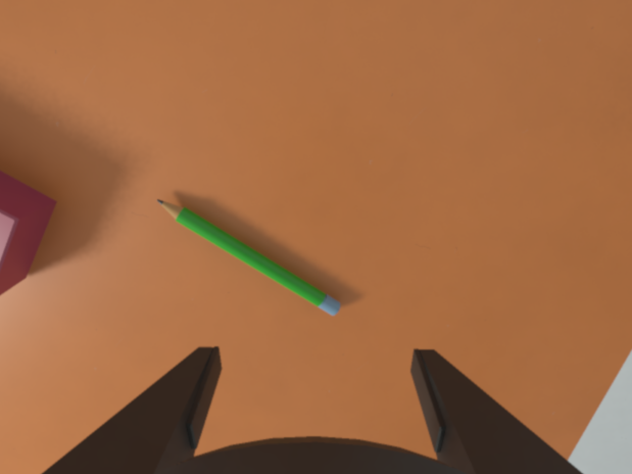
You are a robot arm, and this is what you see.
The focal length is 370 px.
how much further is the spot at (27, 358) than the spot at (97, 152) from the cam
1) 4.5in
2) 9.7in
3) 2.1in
3
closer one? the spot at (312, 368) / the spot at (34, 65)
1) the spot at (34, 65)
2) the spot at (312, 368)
1
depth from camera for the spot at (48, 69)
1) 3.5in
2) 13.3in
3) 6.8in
3
